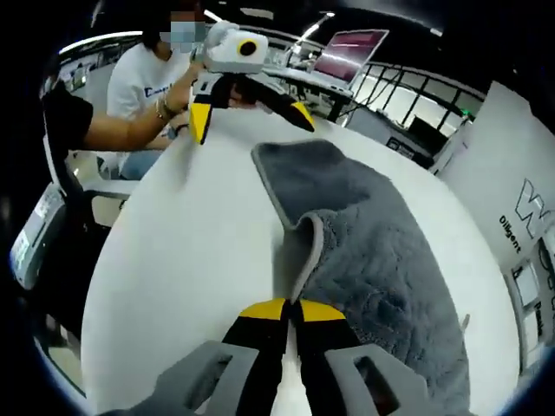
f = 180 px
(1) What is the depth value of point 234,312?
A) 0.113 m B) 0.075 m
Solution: A) 0.113 m
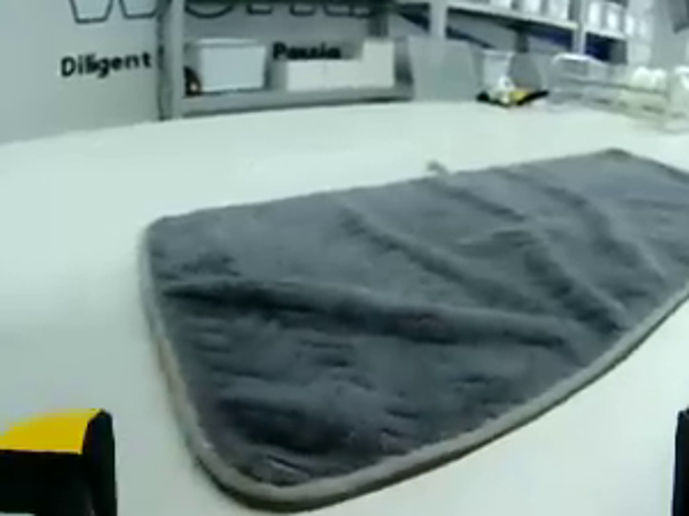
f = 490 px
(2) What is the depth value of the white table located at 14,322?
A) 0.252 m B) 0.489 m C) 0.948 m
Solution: A) 0.252 m
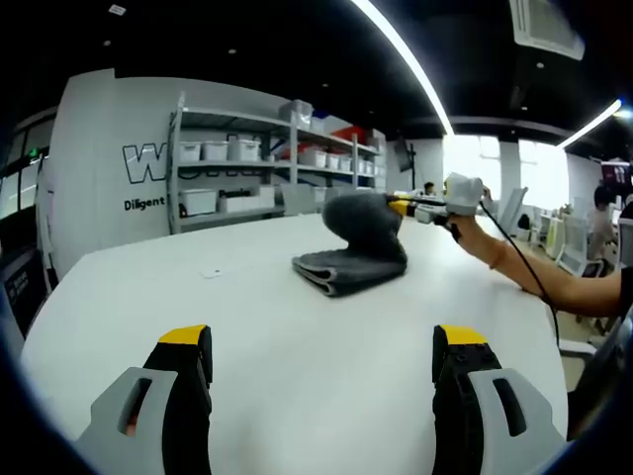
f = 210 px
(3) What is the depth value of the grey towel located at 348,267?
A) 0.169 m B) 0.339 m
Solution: B) 0.339 m
